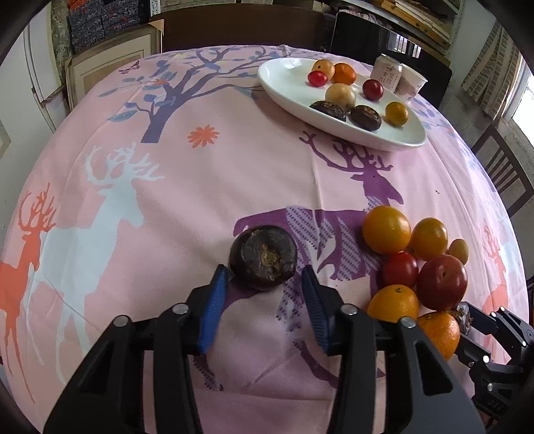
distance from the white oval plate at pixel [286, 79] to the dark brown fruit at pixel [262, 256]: 11 inches
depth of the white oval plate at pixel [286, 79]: 10 inches
